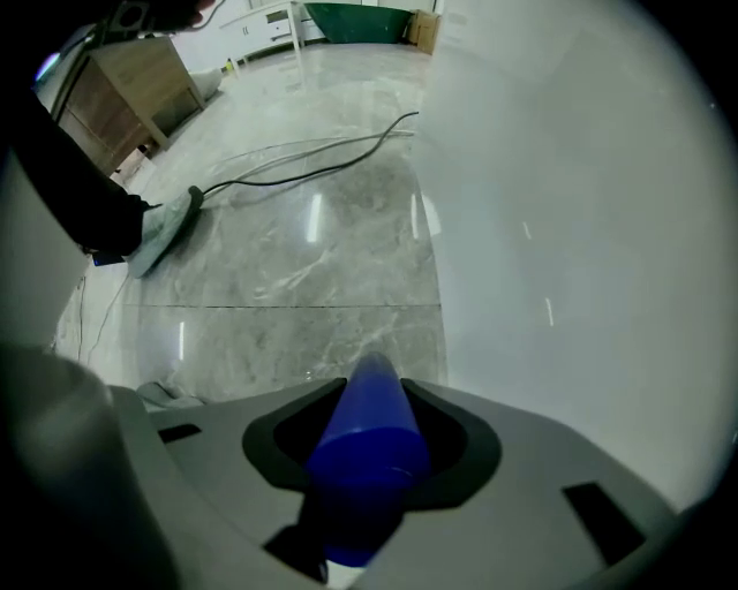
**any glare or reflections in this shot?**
Yes, bright streaks of light reflect off the glossy floor and the white surface on the right.

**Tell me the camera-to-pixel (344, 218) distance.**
about 285 mm

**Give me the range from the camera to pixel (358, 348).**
about 237 mm

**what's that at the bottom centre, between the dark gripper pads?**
It's a blue cylindrical object.

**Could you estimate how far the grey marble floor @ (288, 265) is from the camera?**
about 264 mm

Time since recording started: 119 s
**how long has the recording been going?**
It's been going for 119 s.

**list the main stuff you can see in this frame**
A gripper with a blue cylinder, a shiny tiled floor, cables, a person's foot in a shoe, a wooden piece of furniture, a white cabinet, a green tub-like object and a big white surface.

